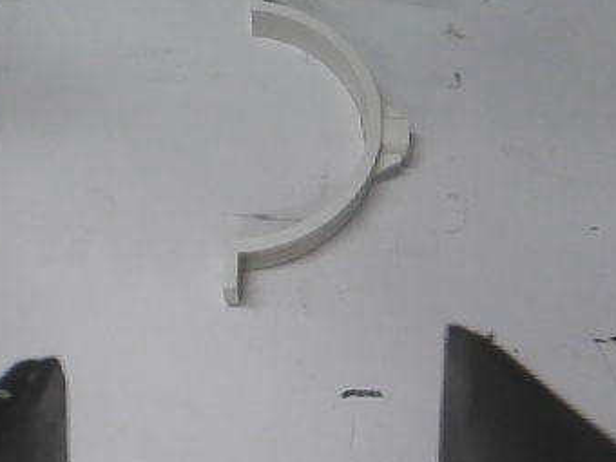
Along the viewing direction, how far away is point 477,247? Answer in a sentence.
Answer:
In this image, the depth of point 477,247 is roughly 375 millimeters.
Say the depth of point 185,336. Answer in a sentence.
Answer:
Along the camera's viewing axis, point 185,336 is 357 millimeters out.
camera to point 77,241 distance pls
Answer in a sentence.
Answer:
The distance between the lens and point 77,241 is 371 millimeters.
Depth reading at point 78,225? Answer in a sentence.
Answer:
Measured from the camera, point 78,225 is 374 millimeters away.
